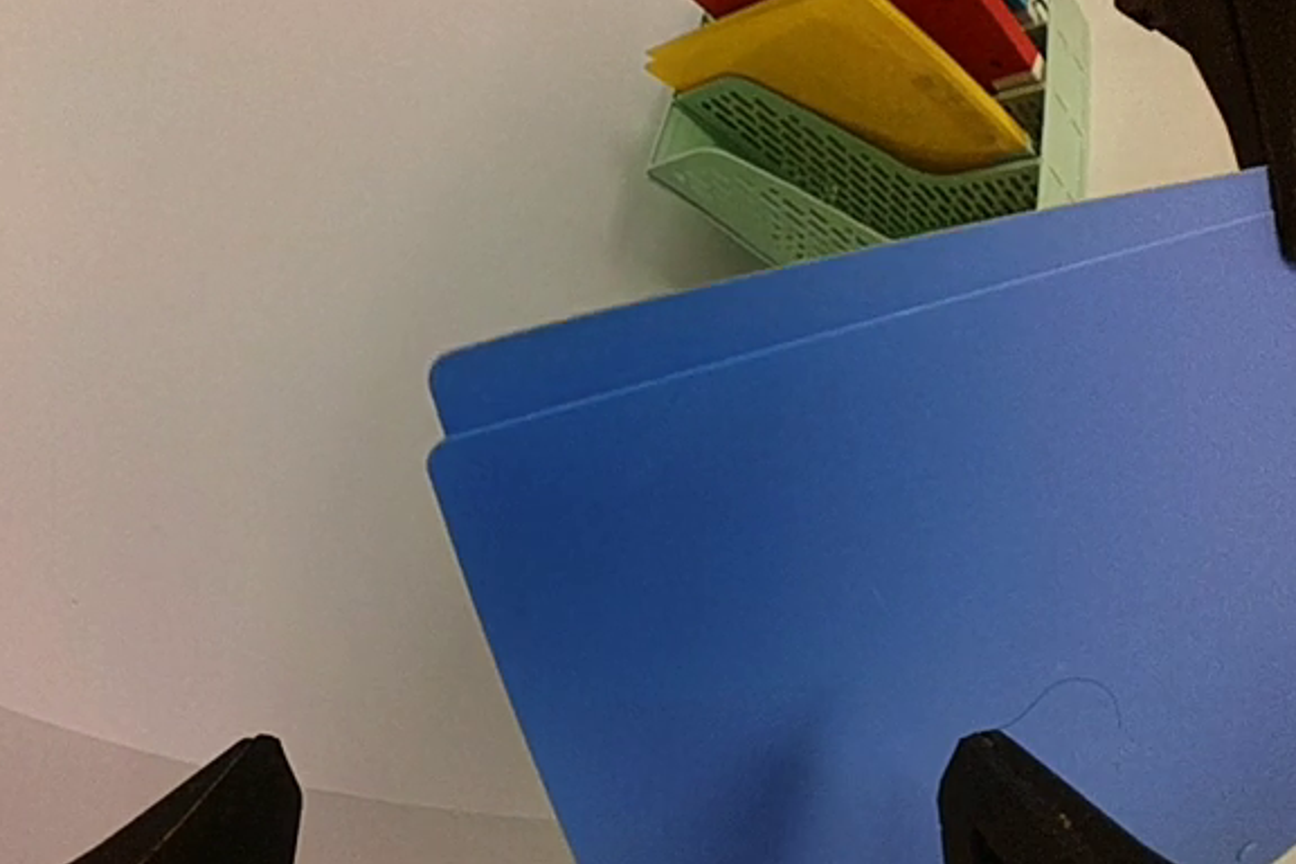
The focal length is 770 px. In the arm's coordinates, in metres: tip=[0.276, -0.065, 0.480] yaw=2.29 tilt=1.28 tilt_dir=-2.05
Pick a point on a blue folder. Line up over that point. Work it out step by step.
Blue folder: at (1047, 505)
Spot straight below the gripper: (876, 811)
Gap right in the image ≈ 0.046 m
Gap up in the image ≈ 0.049 m
Image right, in the arm's axes = (cos(yaw), sin(yaw)) = (cos(2.29), sin(2.29)) = (-0.659, 0.752)
Image up, in the arm's axes = (-sin(yaw), cos(yaw)) = (-0.752, -0.659)
Move = gap right * image right + gap up * image up = 0.046 * (-0.659, 0.752) + 0.049 * (-0.752, -0.659) = (-0.067, 0.002) m
Target = tip + move = (0.276, -0.065) + (-0.067, 0.002) = (0.209, -0.063) m
Length of the move = sqrt((-0.067)^2 + 0.002^2) = 0.067 m
Already lined up (within 0.02 m)? 0.067 >= 0.02, so no
